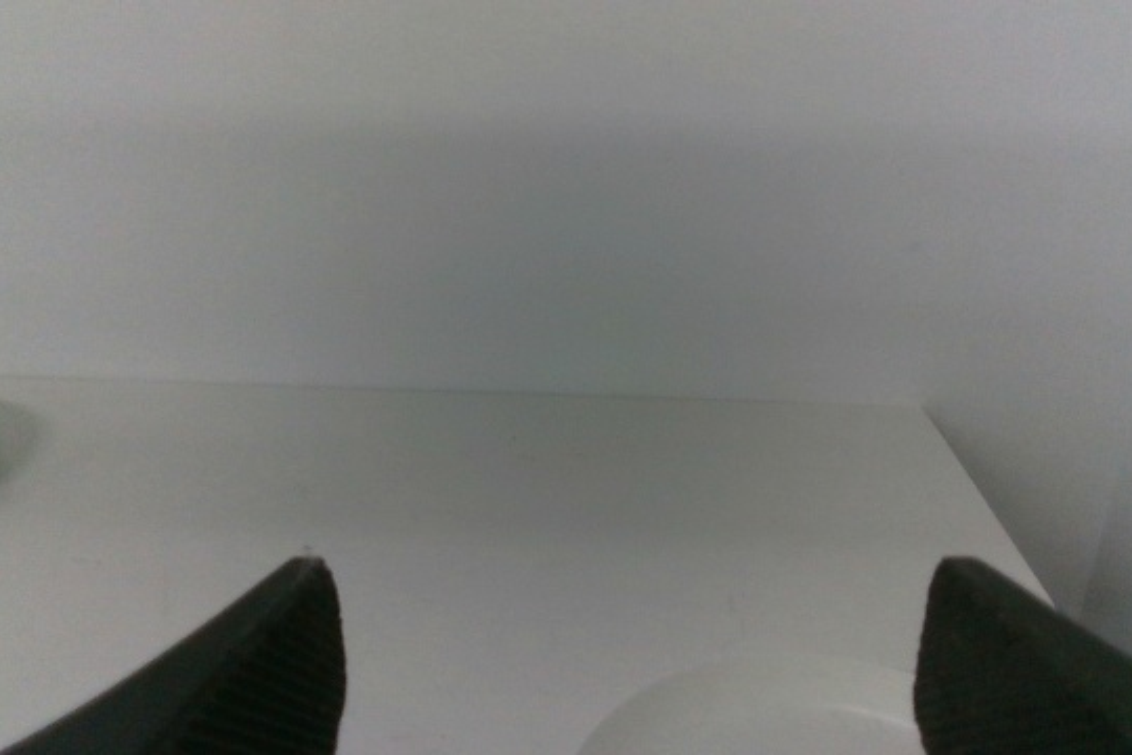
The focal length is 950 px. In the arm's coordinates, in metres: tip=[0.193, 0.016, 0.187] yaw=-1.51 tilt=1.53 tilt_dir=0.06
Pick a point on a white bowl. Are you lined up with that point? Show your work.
White bowl: pixel (793, 712)
Going straight down, the gripper lands: below the image
Offset right in the image: about 0.085 m
Offset up in the image: about 0.197 m
Image right, in the arm's axes = (cos(yaw), sin(yaw)) = (cos(-1.51), sin(-1.51)) = (0.061, -0.998)
Image up, in the arm's axes = (-sin(yaw), cos(yaw)) = (0.998, 0.061)
Move = offset right * image right + offset up * image up = 0.085 * (0.061, -0.998) + 0.197 * (0.998, 0.061) = (0.202, -0.073) m
Target = tip + move = (0.193, 0.016) + (0.202, -0.073) = (0.395, -0.057) m
Length of the move = sqrt(0.202^2 + (-0.073)^2) = 0.215 m
Lined up (within 0.02 m)? 0.215 >= 0.02, so no
